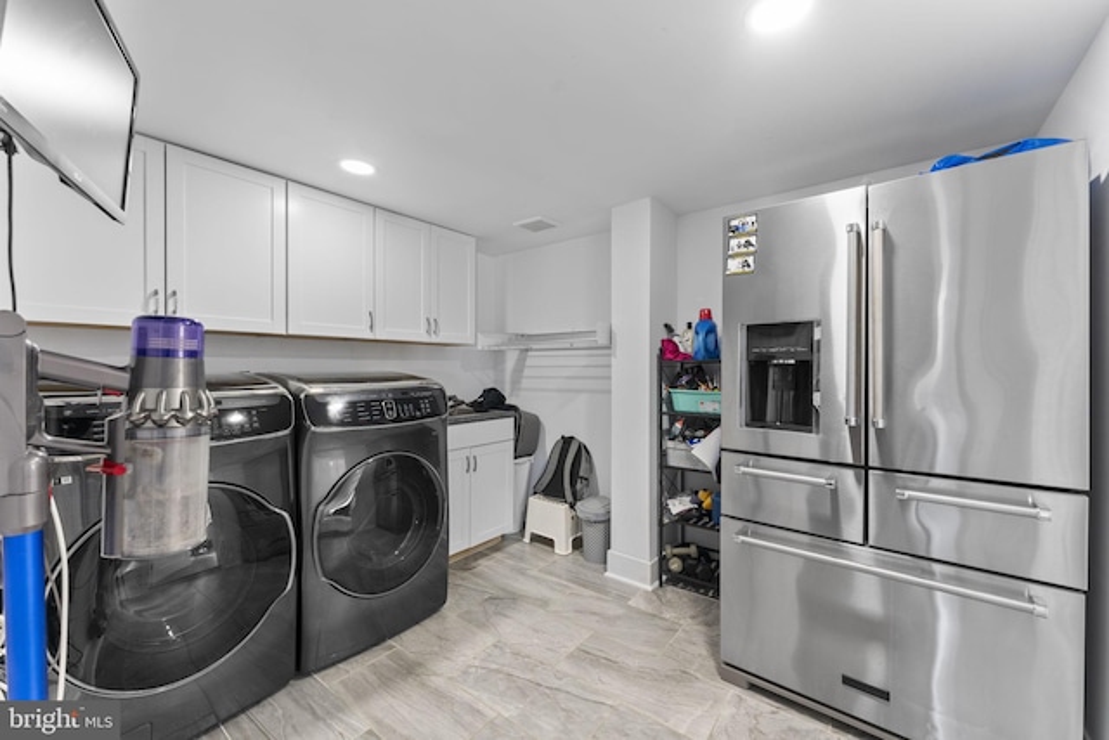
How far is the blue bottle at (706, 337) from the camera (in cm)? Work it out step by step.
Edge pixels: (706, 307), (706, 360)
True span ≈ 29.2 cm
Apparent span = 360 - 307 = 53 px
Focal length ≈ 450 px
Distance from the camera = focal length * true span / apparent span = 450 * 29.2 / 53 = 247.9 cm
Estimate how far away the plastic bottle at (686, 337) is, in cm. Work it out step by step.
Edge pixels: (687, 321), (684, 353)
True span ≈ 18.7 cm
Apparent span = sqrt((687 - 684)^2 + (353 - 321)^2) = 32 px
Distance from the camera = focal length * true span / apparent span = 450 * 18.7 / 32 = 263.0 cm
